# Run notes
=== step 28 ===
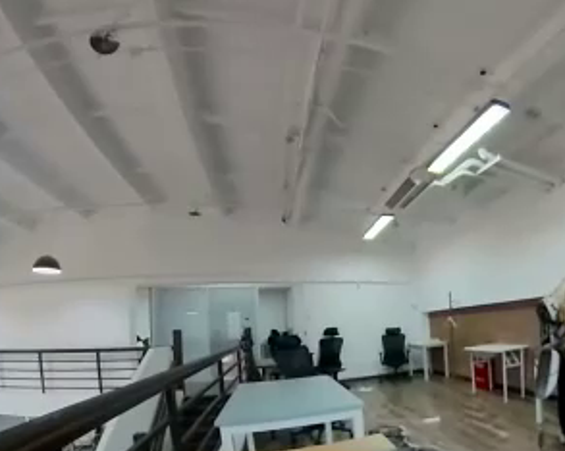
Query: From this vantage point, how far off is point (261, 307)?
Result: 6.33 m
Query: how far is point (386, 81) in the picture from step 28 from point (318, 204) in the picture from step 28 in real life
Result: 3.09 m
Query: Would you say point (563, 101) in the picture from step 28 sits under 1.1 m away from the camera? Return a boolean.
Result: false
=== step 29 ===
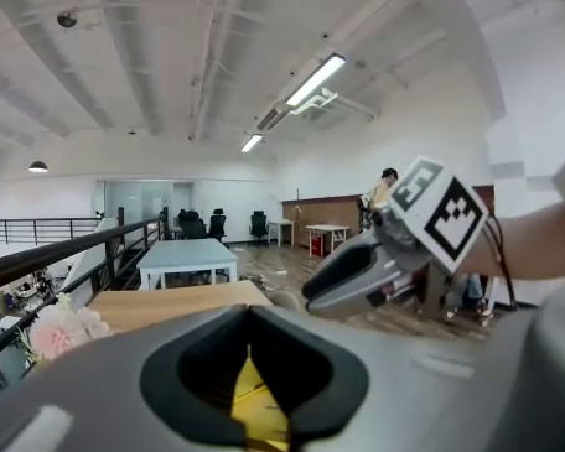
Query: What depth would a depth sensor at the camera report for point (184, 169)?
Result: 4.92 m
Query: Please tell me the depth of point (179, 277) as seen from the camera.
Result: 2.76 m
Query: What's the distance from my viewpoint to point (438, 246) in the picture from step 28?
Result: 5.12 m
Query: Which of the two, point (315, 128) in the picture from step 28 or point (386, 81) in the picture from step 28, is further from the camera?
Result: point (315, 128) in the picture from step 28
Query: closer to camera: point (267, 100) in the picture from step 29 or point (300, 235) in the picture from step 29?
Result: point (267, 100) in the picture from step 29
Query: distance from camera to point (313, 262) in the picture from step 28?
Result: 5.99 m
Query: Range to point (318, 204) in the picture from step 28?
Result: 5.64 m
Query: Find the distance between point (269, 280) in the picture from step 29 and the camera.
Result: 3.03 m
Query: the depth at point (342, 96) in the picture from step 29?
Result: 2.50 m
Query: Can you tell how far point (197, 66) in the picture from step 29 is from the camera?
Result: 2.23 m
